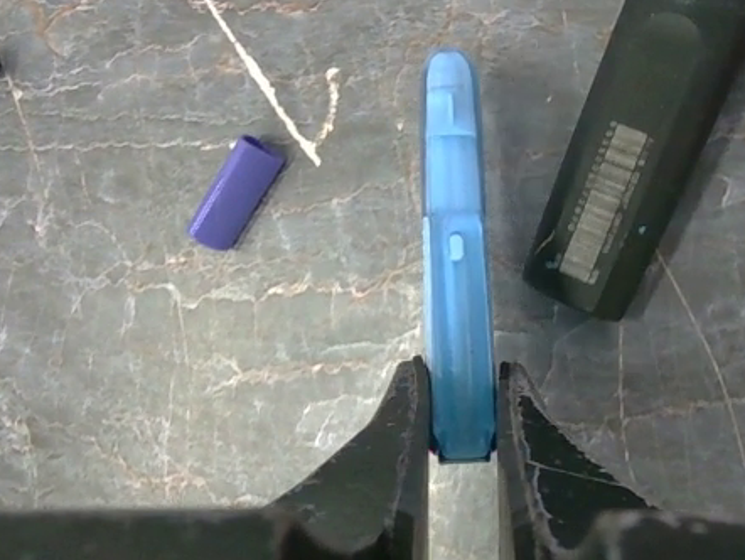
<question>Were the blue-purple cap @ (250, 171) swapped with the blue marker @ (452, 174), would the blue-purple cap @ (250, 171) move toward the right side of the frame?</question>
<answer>yes</answer>
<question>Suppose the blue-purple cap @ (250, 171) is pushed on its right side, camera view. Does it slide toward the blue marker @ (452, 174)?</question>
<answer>no</answer>
